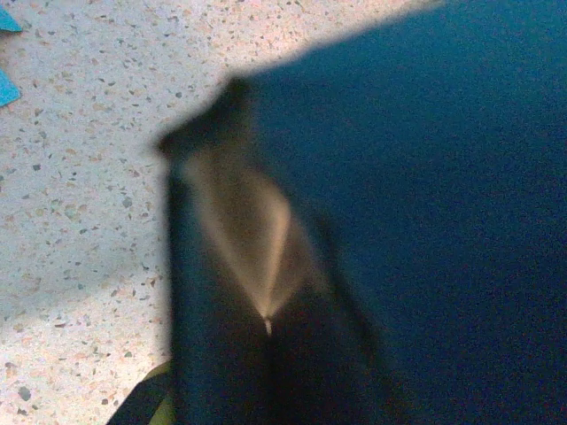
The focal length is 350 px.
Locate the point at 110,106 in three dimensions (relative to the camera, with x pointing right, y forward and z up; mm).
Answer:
(-84, 165, 51)

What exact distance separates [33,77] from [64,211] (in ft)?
0.20

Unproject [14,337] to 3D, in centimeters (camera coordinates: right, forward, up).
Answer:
(-10.7, 13.6, -5.0)

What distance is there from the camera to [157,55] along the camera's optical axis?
7.05 inches

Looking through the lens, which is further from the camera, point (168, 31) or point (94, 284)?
point (168, 31)

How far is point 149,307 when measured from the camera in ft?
0.52

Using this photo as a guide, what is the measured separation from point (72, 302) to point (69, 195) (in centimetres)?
4.7

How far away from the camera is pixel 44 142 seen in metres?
0.15

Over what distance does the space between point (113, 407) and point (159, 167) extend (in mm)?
109

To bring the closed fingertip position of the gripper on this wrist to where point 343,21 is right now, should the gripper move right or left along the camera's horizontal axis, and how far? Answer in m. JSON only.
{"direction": "right", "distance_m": 0.041}

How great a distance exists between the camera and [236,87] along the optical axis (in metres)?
0.20

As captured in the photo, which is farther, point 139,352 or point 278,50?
point 278,50

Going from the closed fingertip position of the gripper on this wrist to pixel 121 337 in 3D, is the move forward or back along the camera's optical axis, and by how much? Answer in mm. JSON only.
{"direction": "forward", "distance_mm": 58}

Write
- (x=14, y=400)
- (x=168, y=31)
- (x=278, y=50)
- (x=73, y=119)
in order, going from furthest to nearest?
1. (x=278, y=50)
2. (x=168, y=31)
3. (x=73, y=119)
4. (x=14, y=400)

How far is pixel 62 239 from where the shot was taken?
148 millimetres

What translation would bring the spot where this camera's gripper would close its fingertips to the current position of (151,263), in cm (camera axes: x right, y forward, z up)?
(-6.3, 6.9, 1.0)

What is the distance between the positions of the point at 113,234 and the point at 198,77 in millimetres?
94

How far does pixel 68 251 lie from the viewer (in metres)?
0.15

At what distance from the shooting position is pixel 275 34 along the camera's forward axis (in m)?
0.21

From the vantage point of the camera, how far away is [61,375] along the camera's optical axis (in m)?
0.14

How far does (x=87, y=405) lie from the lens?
0.14 m

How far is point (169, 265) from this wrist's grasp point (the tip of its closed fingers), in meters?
0.09

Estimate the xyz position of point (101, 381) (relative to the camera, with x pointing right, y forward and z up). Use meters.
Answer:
(-0.078, 0.146, -0.072)

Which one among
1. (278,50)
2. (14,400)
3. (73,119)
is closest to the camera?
(14,400)

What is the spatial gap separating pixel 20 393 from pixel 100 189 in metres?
0.09

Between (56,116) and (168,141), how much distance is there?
50 mm

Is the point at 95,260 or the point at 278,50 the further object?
the point at 278,50
